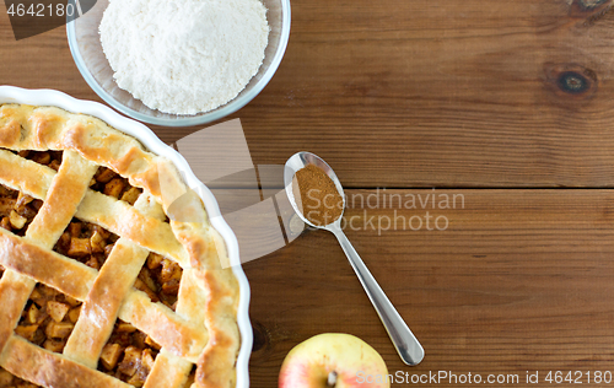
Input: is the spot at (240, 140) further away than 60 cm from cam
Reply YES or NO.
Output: NO
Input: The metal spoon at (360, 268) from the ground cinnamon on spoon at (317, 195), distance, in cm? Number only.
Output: 5.0
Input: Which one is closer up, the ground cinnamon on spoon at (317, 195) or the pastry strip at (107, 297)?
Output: pastry strip
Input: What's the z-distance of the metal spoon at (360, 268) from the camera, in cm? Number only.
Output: 35.5
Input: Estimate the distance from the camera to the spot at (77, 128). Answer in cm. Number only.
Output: 30.9
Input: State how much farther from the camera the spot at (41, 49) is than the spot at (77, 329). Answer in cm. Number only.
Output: 7.2
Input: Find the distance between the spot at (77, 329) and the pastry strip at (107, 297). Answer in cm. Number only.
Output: 2.2
